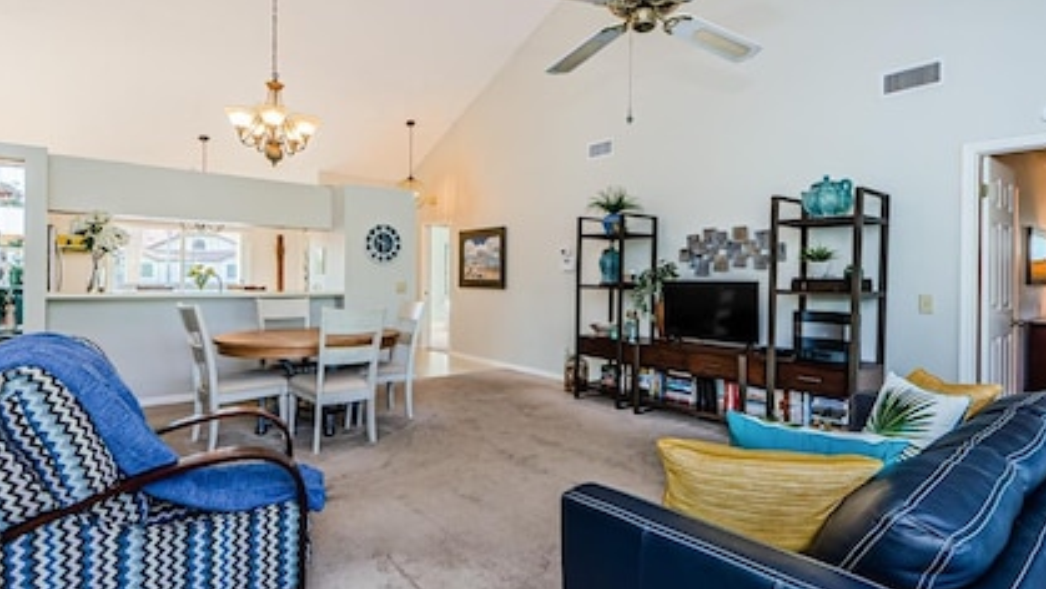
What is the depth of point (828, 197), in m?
4.154
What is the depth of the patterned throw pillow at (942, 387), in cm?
238.3
